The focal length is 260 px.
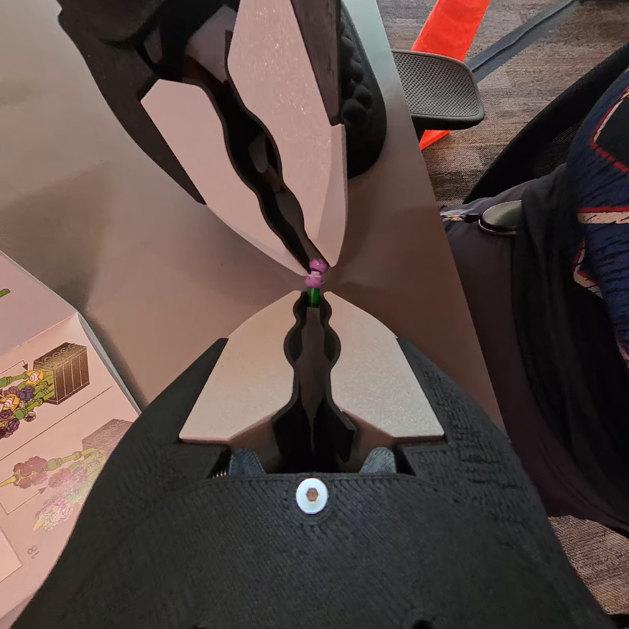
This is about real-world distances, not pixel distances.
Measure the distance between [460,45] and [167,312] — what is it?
117.9cm

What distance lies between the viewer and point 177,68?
0.10 meters

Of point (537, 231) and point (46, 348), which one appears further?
point (537, 231)

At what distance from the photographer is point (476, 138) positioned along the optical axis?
3.740 ft

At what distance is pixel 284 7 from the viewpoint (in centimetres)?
7.7

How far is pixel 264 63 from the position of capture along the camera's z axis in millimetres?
85

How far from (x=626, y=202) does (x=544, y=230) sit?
6.3 cm

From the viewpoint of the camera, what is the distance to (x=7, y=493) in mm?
117

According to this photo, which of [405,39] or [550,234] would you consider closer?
[550,234]

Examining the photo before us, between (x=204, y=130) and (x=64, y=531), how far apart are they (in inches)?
7.11

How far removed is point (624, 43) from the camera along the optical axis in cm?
138.9

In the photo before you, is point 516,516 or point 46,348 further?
point 46,348

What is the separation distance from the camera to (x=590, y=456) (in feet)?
0.46

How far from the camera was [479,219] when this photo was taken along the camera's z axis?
202 millimetres

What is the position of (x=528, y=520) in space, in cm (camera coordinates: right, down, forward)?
(4.0, 3.8, 4.9)

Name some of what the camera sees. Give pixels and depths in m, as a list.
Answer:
- small green stem [313,296]: 0.129 m
- chair [439,88]: 0.306 m
- instruction booklet [51,425]: 0.124 m

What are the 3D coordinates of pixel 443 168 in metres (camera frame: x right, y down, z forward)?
(0.529, -0.599, 1.083)

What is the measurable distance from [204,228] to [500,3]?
87.76 inches
